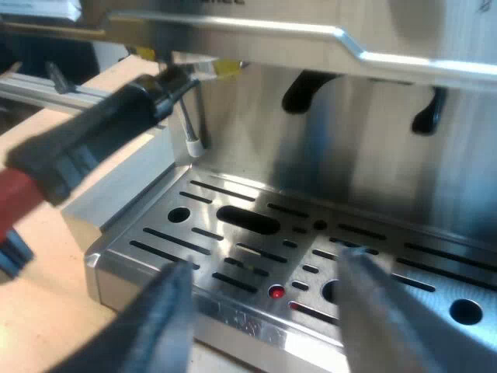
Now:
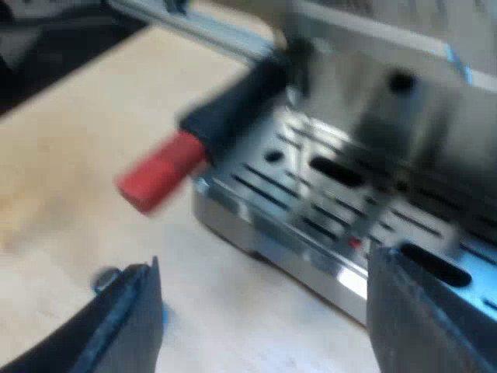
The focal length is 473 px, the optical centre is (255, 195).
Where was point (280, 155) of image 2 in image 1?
[186, 213]
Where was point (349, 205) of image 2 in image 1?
[266, 253]
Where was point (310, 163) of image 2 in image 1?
[220, 215]
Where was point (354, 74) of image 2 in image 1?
[252, 112]
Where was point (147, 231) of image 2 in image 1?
[33, 326]
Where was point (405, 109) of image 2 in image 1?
[310, 142]
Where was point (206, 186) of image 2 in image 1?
[97, 256]
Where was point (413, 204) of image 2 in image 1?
[335, 241]
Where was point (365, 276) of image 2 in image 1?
[295, 329]
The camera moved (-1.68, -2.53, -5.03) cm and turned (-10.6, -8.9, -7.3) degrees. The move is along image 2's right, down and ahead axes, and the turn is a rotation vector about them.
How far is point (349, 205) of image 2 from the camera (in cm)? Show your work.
In image 1: (266, 253)
Lens distortion: small
Without the rotation = (266, 253) rotated by (10.6, 8.9, 7.3) degrees = (338, 171)
Parallax in y = 171 − 205 = -34 px
Pixels from centre = 171 − 195 = -24 px
Depth = (focal length × move down − pixels from centre × move ahead) / parallax = (473 × (-2.53) − (-24) × (-5.03)) / (-34) = (-1196.69 − 120.72) / (-34) = -1317.41 / (-34) = 38.7 cm
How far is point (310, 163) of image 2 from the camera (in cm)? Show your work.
In image 1: (220, 215)
Lens distortion: small
Without the rotation = (220, 215) rotated by (10.6, 8.9, 7.3) degrees = (297, 127)
Parallax in y = 127 − 163 = -36 px
Pixels from centre = 127 − 195 = -68 px
Depth = (focal length × move down − pixels from centre × move ahead) / parallax = (473 × (-2.53) − (-68) × (-5.03)) / (-36) = (-1196.69 − 342.04) / (-36) = -1538.73 / (-36) = 42.7 cm
